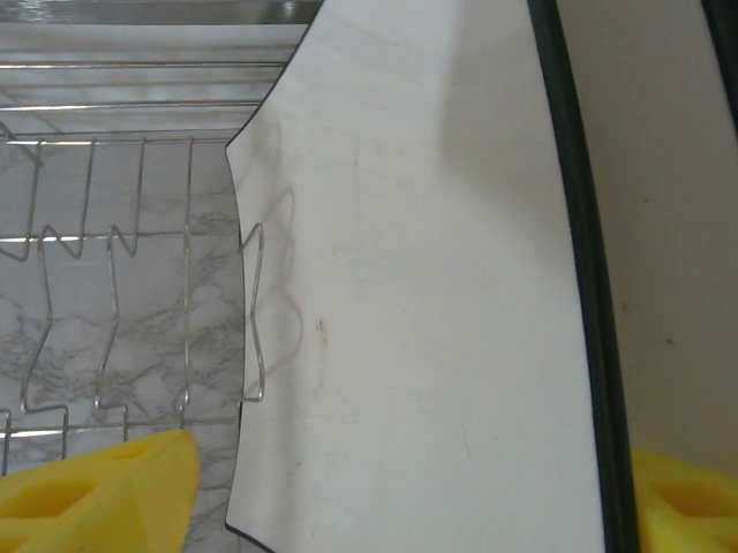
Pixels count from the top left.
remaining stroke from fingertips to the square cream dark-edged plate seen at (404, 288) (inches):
2.1
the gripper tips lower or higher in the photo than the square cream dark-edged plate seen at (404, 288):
lower
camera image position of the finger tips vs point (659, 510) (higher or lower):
higher
